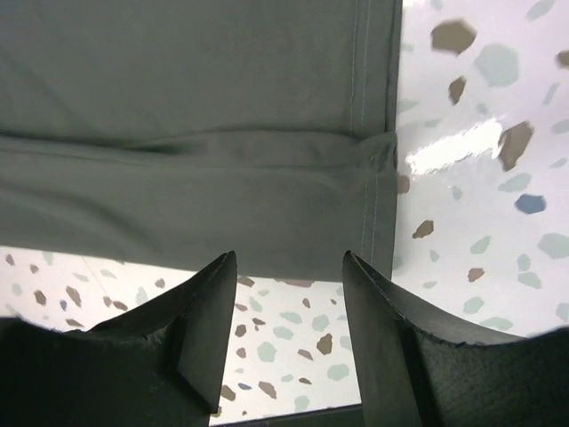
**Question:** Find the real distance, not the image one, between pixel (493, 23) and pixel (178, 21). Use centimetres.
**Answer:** Around 17.0 centimetres.

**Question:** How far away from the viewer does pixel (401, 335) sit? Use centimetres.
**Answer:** About 7.0 centimetres from the camera.

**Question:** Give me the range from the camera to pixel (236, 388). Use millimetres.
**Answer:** Around 306 millimetres.

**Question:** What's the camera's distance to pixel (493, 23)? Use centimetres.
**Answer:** 17.1 centimetres from the camera.

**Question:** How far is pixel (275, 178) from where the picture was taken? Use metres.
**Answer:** It's about 0.225 metres away.

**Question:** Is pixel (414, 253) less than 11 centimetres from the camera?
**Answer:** nope

